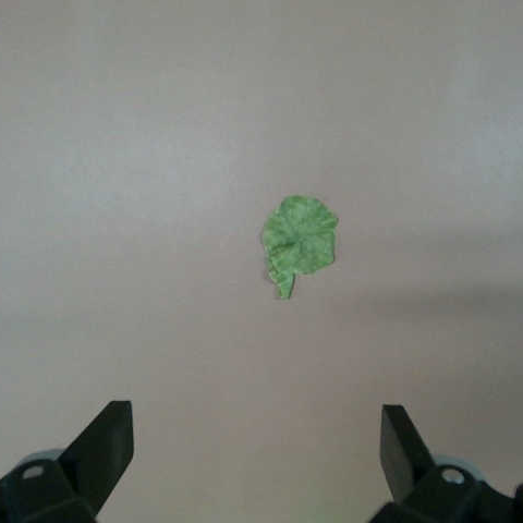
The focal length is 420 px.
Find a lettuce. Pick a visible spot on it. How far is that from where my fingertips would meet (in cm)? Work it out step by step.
Where the fingertips would meet: at (258, 425), depth ≈ 16.4 cm
Lettuce: at (300, 242), depth ≈ 60.9 cm
Ahead = object depth − fingertip depth = 60.9 − 16.4 = 44.5 cm
Right of the fingertips ≈ 3.3 cm
Down from the fingertips ≈ -9.6 cm
Distance = √(ahead² + right² + down²) = √(44.5² + 3.3² + (-9.6)²) = 45.6 cm
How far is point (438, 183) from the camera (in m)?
0.59
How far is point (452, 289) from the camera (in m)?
0.61
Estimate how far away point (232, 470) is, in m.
0.67
